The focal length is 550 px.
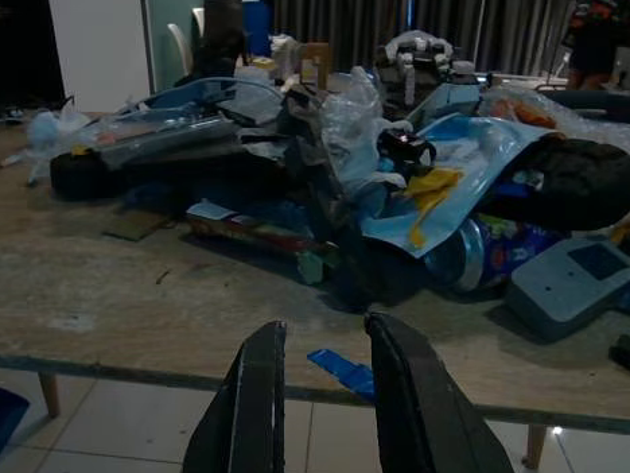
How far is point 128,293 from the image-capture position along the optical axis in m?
0.382

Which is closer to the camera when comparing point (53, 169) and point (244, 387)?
point (244, 387)

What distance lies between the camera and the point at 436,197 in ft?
1.268

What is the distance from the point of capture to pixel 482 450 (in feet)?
0.237

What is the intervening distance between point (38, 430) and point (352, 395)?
1.216 meters

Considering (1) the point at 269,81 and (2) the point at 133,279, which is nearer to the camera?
(2) the point at 133,279

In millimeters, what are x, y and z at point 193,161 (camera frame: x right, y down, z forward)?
(-106, -66, 475)

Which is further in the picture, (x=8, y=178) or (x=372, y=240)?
(x=8, y=178)

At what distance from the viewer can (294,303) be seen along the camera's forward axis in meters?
0.376

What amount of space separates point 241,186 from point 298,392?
23.7 cm

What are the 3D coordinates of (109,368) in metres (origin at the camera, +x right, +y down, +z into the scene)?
(-0.118, 0.076, 0.307)

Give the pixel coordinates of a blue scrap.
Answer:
(339, 372)

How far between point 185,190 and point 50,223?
12.5cm

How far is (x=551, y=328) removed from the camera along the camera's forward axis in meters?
0.342

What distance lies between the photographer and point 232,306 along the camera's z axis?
0.369 m

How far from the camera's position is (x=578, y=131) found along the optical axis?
1.745 ft

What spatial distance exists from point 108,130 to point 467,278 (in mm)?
367

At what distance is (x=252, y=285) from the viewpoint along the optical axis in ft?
1.301
